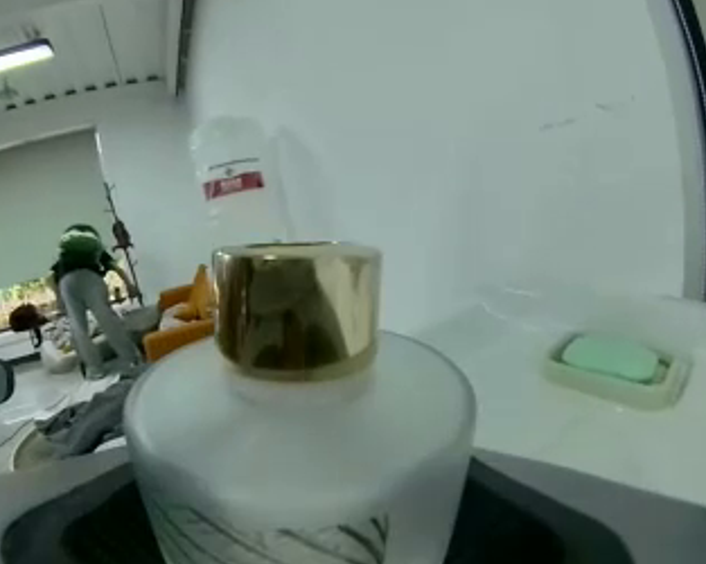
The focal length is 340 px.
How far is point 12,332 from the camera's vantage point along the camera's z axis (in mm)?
2781

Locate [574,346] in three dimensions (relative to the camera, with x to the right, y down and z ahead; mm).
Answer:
(225, 64, 320)

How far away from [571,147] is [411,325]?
45.5 centimetres

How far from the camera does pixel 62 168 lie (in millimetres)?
2884

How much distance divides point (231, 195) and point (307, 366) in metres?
1.081

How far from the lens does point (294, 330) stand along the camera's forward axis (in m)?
0.059

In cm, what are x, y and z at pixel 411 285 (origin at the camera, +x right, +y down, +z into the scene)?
(11.7, 0.7, 68.4)

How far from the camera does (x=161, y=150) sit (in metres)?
3.323

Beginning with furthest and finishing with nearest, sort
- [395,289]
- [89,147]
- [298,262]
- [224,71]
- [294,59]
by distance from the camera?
[89,147], [224,71], [294,59], [395,289], [298,262]

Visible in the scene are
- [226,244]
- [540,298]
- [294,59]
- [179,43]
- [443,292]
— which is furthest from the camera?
[179,43]

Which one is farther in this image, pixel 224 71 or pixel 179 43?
pixel 179 43

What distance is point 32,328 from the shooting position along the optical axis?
9.260ft

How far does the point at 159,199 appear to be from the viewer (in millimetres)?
3366

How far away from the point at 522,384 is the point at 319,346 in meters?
0.324

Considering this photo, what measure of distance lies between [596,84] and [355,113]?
19.59 inches

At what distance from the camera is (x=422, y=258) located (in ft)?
2.077

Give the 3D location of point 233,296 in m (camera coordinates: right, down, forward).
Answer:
(-0.022, 0.003, 0.060)

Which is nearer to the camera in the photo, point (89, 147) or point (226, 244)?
point (226, 244)

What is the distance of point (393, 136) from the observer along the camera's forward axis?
615 millimetres

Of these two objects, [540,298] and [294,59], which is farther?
[294,59]

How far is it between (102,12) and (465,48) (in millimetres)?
3060

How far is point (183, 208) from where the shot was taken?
11.488ft

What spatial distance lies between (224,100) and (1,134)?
10.674ft
